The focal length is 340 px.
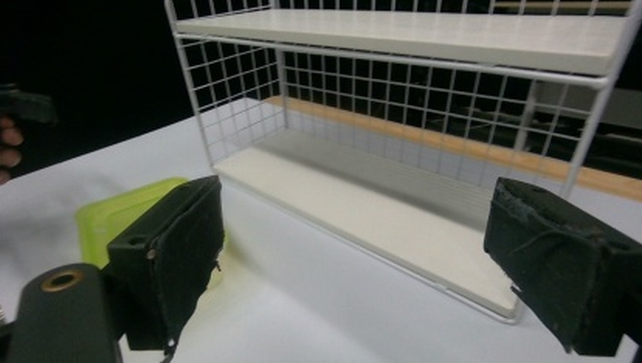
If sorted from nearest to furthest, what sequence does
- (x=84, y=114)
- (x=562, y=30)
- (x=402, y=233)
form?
(x=562, y=30)
(x=402, y=233)
(x=84, y=114)

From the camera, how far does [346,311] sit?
28.1 centimetres

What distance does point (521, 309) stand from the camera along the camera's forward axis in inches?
10.15

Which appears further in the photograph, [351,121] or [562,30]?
[351,121]

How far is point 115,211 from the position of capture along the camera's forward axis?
38.4cm

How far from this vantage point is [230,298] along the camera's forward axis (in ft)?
0.979

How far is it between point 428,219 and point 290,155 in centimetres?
22.0

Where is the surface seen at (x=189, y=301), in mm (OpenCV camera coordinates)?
(-30, 27, 76)

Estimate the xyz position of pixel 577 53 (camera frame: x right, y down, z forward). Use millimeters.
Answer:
(144, -72, 188)

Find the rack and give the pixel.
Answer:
[411,110]

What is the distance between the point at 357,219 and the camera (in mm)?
359

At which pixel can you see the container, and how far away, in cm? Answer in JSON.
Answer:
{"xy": [120, 216], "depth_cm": 38.1}

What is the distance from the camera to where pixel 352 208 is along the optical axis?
14.74 inches

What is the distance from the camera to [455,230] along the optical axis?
0.335 metres

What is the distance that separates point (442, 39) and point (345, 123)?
36.4cm

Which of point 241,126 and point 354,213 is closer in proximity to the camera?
point 354,213

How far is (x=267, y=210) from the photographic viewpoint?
1.327ft

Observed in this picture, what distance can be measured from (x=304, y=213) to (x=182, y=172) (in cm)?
21.9

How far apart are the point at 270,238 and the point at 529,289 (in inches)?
11.96
